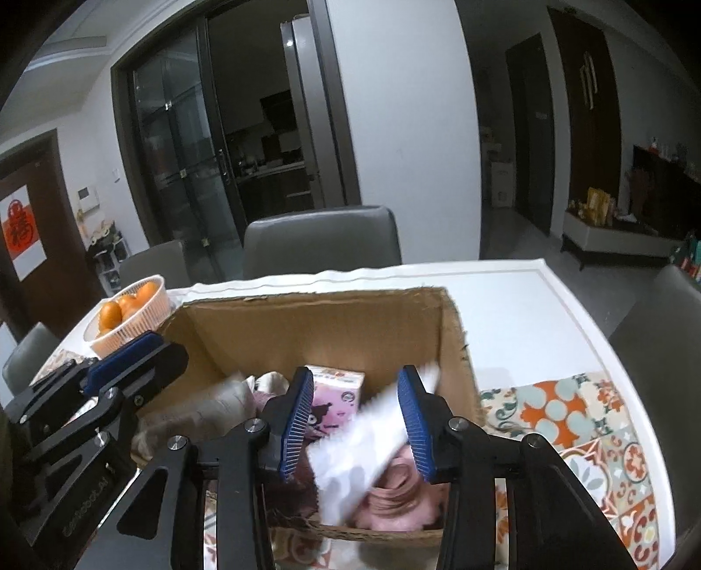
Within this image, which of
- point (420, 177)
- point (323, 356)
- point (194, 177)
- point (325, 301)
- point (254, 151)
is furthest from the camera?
point (254, 151)

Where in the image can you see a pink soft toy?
(403,496)

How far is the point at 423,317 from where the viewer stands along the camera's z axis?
182 millimetres

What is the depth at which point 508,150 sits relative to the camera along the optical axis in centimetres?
253.1

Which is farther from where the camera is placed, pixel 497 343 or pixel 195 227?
pixel 195 227

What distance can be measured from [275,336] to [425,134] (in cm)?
116.8

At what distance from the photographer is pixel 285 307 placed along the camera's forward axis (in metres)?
0.20

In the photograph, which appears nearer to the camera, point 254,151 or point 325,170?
point 325,170

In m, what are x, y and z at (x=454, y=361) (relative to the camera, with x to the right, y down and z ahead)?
(0.056, 0.033, 0.142)

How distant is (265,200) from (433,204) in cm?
264.5

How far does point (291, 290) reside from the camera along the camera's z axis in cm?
50.0

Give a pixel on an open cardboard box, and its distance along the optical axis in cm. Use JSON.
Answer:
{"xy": [316, 325], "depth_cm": 20.1}

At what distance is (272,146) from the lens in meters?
3.13

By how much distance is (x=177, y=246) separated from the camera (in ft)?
2.09

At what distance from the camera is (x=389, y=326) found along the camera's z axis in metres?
0.19

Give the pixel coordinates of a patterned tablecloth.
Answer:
[583,421]

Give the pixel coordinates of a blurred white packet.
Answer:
(364, 447)

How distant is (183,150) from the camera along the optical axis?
1.24 metres

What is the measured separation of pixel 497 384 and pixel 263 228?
55.5 centimetres

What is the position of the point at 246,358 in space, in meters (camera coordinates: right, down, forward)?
(-0.103, 0.054, 0.240)

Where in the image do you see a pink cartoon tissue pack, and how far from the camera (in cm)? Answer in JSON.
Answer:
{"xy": [338, 395], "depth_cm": 20.4}

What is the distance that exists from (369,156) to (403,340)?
1141mm
